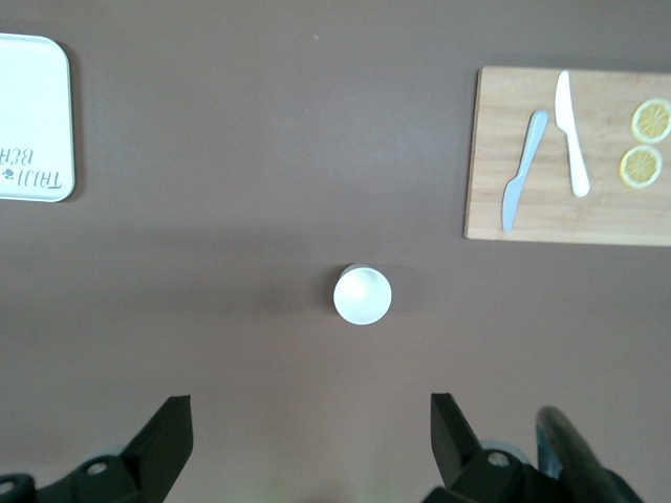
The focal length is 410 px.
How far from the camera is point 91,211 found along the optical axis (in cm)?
59.1

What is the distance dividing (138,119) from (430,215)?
44.0 centimetres

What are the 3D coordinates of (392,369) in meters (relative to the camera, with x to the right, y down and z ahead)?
(0.087, 0.184, 0.641)

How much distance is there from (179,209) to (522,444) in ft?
2.18

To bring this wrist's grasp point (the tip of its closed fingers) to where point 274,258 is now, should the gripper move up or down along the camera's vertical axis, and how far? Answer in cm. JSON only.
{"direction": "up", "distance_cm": 5.2}

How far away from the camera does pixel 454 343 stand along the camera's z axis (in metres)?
0.64

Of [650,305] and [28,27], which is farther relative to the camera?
[650,305]

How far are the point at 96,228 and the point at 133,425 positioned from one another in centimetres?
32.2

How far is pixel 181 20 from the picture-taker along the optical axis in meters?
0.55

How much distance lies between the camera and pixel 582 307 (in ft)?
2.06

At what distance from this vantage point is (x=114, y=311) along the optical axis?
61.8 cm

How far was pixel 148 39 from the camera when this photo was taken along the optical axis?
55.2cm

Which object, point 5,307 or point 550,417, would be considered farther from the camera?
point 5,307

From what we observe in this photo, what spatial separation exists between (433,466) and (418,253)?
364 mm

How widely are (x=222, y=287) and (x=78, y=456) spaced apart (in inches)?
14.95

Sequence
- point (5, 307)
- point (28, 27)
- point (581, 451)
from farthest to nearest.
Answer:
1. point (5, 307)
2. point (28, 27)
3. point (581, 451)

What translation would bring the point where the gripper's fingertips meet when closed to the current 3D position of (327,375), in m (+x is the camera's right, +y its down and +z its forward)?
(-0.005, 0.134, 0.477)

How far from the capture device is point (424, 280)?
61.7cm

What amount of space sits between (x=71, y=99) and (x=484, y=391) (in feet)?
2.48

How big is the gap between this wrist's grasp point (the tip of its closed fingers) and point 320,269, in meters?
0.45

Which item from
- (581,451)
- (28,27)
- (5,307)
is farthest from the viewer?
(5,307)

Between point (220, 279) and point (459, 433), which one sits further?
point (220, 279)

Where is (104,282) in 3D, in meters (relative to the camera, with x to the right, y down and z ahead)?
(-0.354, 0.044, 0.610)

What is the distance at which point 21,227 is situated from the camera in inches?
23.38

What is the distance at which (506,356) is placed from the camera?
640 millimetres

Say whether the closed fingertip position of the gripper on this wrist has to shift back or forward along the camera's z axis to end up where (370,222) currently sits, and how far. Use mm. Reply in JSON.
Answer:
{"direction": "forward", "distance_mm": 437}

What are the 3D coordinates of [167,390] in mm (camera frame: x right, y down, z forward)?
(-271, 218, 641)
